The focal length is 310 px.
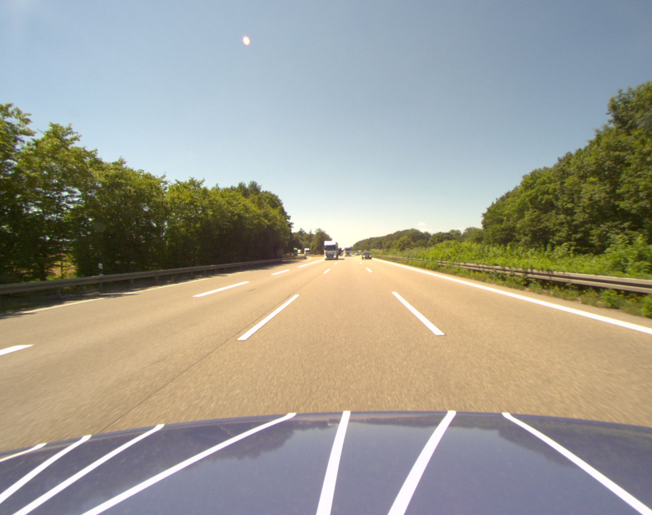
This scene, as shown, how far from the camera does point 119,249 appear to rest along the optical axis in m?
19.4

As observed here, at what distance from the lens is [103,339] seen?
6.81 meters

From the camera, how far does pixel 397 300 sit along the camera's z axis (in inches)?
420

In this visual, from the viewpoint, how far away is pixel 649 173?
2685 centimetres

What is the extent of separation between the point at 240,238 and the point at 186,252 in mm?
11912

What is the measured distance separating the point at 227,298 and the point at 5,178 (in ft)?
29.7

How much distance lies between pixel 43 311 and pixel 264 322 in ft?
26.9

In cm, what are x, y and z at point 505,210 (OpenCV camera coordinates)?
(3585, -940, 5946)

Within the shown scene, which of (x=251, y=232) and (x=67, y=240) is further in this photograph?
(x=251, y=232)

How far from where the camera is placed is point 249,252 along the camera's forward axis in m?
42.9

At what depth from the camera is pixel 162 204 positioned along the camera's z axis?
21.6m

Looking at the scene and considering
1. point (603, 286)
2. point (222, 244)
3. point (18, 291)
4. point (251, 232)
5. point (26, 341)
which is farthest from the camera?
point (251, 232)

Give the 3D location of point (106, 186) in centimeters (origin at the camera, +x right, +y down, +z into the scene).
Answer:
(-1073, -348, 1609)

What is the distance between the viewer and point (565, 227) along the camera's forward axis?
4359 cm

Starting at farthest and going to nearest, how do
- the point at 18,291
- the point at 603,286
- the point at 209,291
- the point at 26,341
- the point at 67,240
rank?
the point at 67,240 > the point at 209,291 > the point at 18,291 > the point at 603,286 > the point at 26,341

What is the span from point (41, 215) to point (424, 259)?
2529 cm

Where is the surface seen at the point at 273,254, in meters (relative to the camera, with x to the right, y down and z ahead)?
(-8.88, -0.55, 54.86)

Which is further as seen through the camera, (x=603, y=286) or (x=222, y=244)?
(x=222, y=244)

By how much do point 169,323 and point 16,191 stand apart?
11.5 metres

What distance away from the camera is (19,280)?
553 inches

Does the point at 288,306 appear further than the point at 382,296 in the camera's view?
No

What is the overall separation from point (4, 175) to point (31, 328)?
7528mm

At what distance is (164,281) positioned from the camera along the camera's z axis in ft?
70.2
